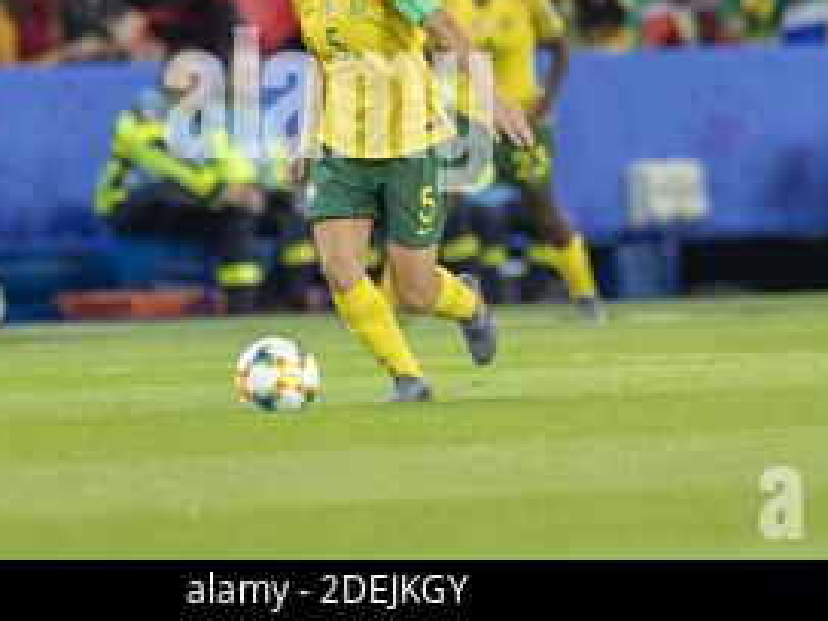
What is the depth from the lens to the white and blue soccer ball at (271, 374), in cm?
1489.8
